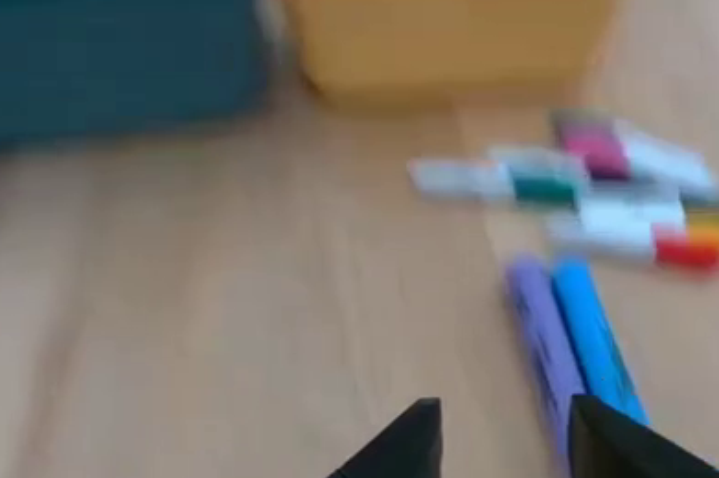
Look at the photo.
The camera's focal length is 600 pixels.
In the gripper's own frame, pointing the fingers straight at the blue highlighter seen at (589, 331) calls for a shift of 1.9 in to the right and 1.3 in down.
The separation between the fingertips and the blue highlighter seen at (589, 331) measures 5.5 in.
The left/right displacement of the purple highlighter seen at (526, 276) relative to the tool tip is 1.0 in to the right.
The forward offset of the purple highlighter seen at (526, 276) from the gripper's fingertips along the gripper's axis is 5.9 in.
